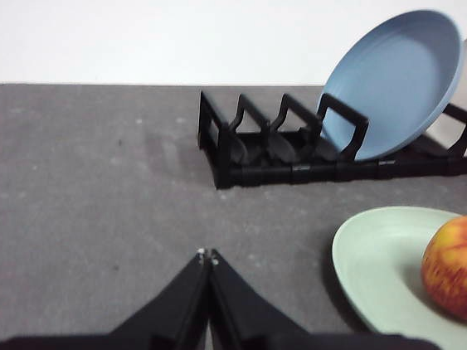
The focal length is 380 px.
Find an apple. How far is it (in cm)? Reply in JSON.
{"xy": [445, 266], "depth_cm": 26.5}
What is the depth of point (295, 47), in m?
0.791
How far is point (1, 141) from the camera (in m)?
0.489
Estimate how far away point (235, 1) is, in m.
0.722
